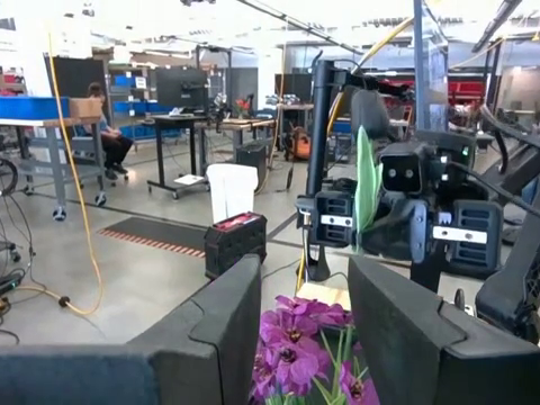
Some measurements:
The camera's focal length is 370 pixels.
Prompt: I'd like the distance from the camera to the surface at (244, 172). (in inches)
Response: The depth is 125.9 inches.

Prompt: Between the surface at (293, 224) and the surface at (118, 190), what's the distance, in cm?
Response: roughly 245.2 centimetres

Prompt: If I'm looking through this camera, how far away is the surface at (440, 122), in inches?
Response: The depth is 45.0 inches.

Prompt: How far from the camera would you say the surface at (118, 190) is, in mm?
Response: 4699 millimetres or so.

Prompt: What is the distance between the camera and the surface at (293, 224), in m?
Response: Its depth is about 3.633 metres.

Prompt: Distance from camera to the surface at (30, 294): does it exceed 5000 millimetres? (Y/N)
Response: N

